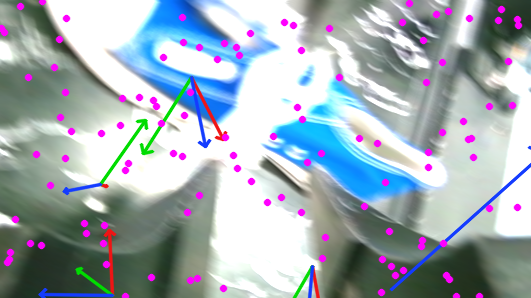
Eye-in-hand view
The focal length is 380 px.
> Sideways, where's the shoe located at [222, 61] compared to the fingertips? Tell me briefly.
2.5 centimetres left.
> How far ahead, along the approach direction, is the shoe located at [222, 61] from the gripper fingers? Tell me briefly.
About 7.4 centimetres, forward only.
